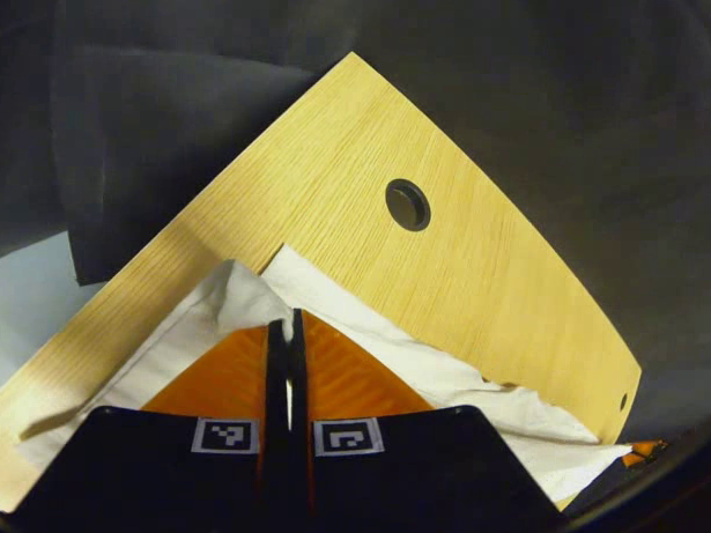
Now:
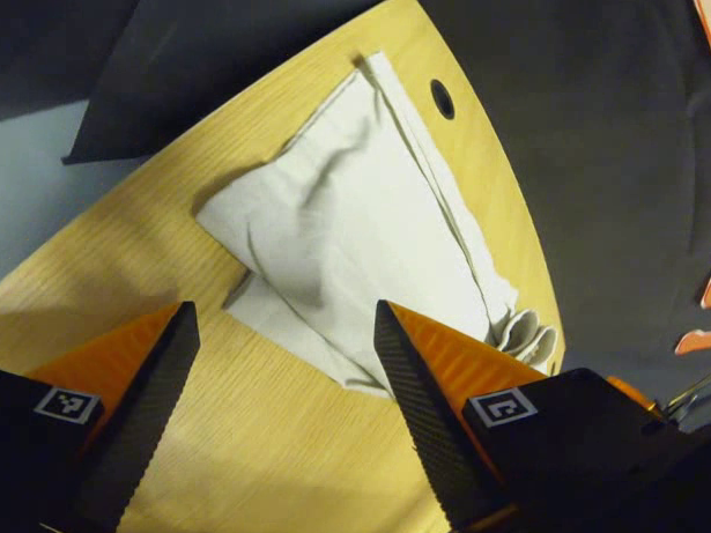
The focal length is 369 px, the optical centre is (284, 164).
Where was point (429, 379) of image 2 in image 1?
on the gripper
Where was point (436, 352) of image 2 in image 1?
on the gripper
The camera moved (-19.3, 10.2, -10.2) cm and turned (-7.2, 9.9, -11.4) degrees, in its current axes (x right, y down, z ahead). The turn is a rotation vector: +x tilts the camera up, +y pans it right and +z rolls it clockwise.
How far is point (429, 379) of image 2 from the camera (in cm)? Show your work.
In image 1: it moves with the camera, so can't triangulate
Depth by eye ≈ 8.4 cm
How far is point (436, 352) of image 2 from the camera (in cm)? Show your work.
In image 1: it moves with the camera, so can't triangulate
Depth by eye ≈ 10.0 cm
